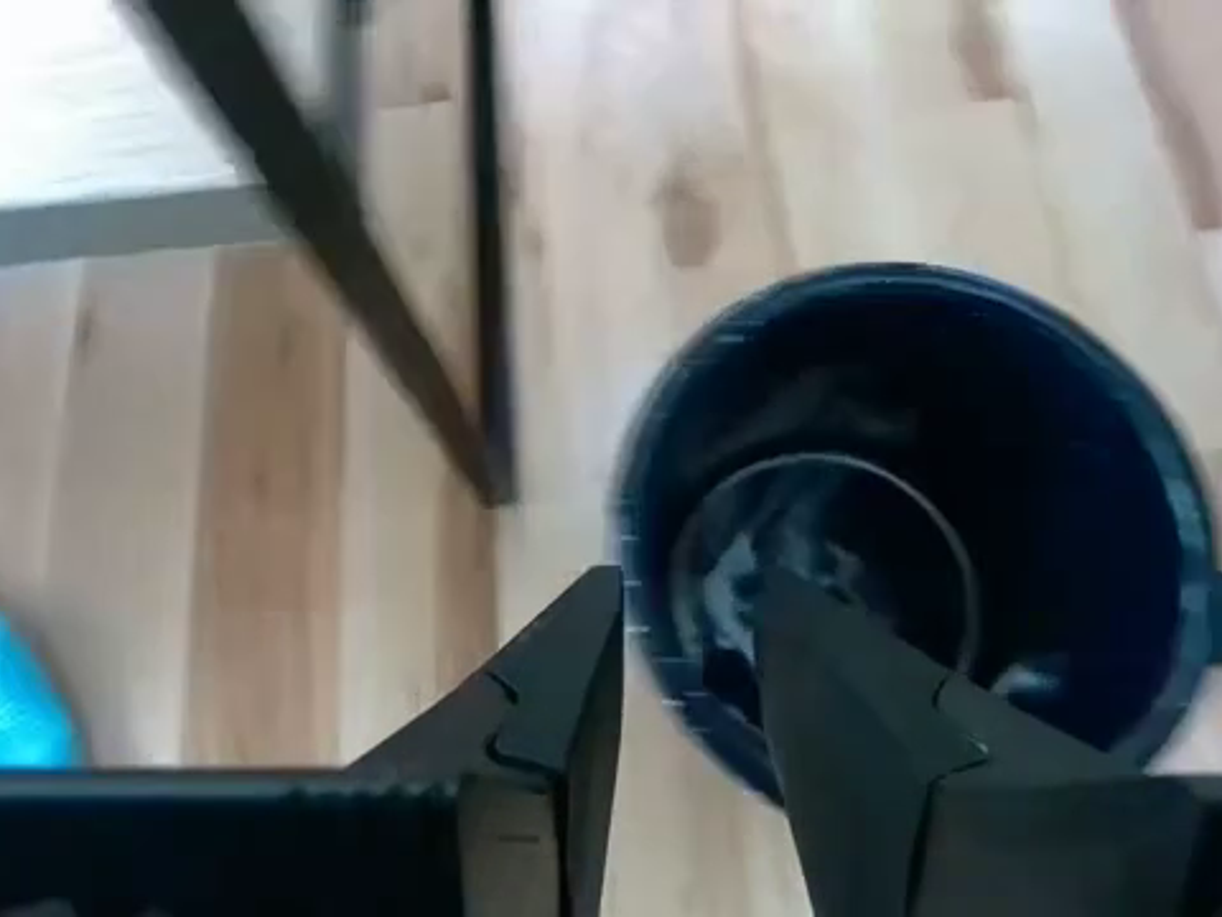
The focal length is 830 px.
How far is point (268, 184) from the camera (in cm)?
9.2
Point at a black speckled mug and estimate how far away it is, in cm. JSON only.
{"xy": [902, 441], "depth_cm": 20.1}
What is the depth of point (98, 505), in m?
0.239
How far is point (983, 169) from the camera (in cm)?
26.4
